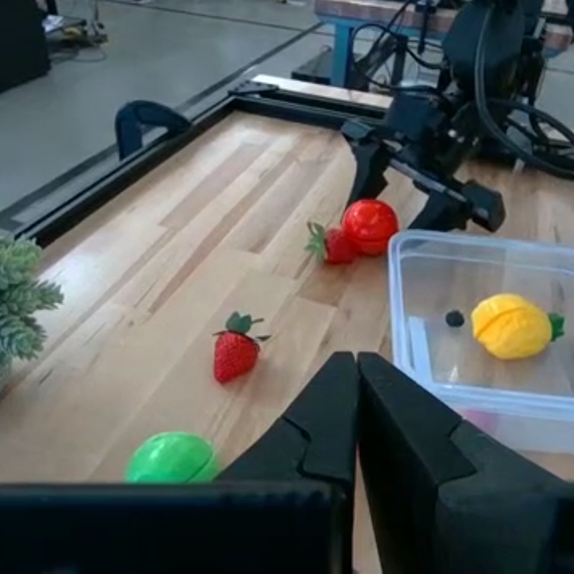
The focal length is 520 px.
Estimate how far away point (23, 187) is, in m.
2.287
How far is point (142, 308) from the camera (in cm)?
42.4
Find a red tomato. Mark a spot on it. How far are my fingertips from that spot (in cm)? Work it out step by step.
Where the fingertips would meet: pixel (365, 380), depth ~ 11.0 cm
Red tomato: pixel (371, 220), depth ~ 47.8 cm
Ahead = object depth - fingertip depth = 47.8 - 11.0 = 36.8 cm
Right of the fingertips ~ 4.0 cm
Down from the fingertips ~ -8.2 cm
Total distance = sqrt(ahead**2 + right**2 + down**2) = sqrt(36.8**2 + 4.0**2 + (-8.2)**2) = 37.9 cm
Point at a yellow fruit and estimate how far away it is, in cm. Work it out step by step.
Position in the image: (515, 326)
Edge pixels: (517, 295), (517, 357)
Size in pixels = 357 - 295 = 62 px
Physical size ~ 4.6 cm
Distance from the camera = focal length * physical size / size in pixels = 520 * 4.6 / 62 = 38.6 cm
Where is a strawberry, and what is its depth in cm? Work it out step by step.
Position in the image: (236, 355)
Edge pixels: (219, 381), (251, 318)
Size in pixels = sqrt((251 - 219)**2 + (381 - 318)**2) = 71 px
Physical size ~ 5.3 cm
Distance from the camera = focal length * physical size / size in pixels = 520 * 5.3 / 71 = 38.8 cm
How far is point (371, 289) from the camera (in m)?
0.464
